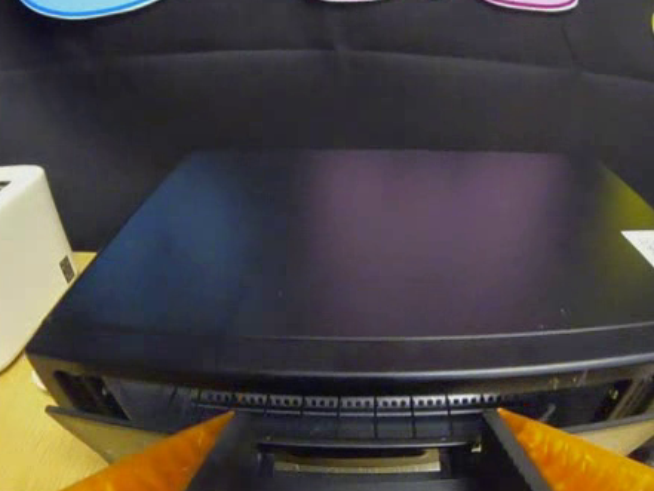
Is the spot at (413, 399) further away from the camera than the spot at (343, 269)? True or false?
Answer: False
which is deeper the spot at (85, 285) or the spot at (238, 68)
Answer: spot at (238, 68)
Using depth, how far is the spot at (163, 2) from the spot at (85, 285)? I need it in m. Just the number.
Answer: 0.468
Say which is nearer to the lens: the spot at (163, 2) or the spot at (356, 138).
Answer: spot at (163, 2)
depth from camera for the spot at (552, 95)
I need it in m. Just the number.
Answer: 0.591
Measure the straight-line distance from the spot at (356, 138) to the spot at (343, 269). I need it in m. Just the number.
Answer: 0.440
